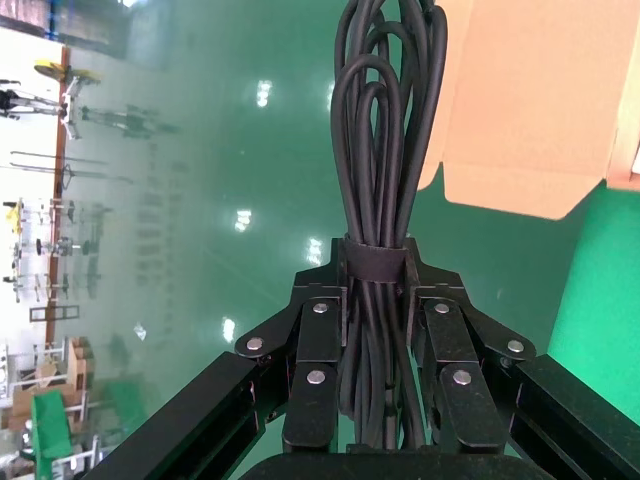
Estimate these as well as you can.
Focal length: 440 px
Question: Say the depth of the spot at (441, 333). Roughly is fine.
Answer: Roughly 11 cm.

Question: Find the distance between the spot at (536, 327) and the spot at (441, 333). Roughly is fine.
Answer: Roughly 39 cm.

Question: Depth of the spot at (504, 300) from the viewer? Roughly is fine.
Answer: Roughly 47 cm.

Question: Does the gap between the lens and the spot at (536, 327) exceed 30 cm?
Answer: Yes.

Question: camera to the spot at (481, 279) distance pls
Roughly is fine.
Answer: Roughly 50 cm.

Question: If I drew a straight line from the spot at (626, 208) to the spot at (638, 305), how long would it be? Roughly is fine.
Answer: Roughly 8 cm.

